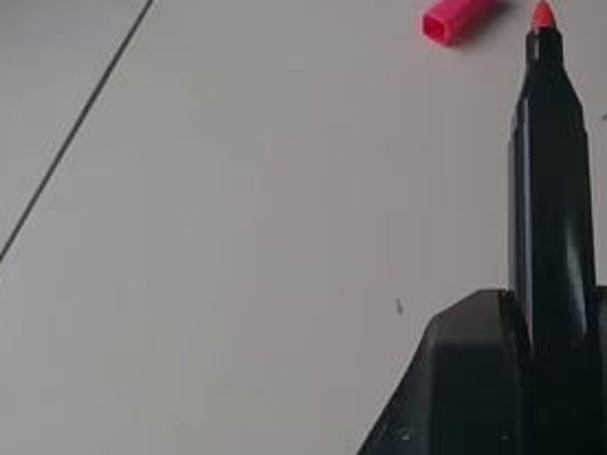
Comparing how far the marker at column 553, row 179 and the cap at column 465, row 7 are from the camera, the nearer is the marker.
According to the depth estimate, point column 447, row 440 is 6.5 centimetres from the camera.
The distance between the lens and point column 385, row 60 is 26.6 centimetres.
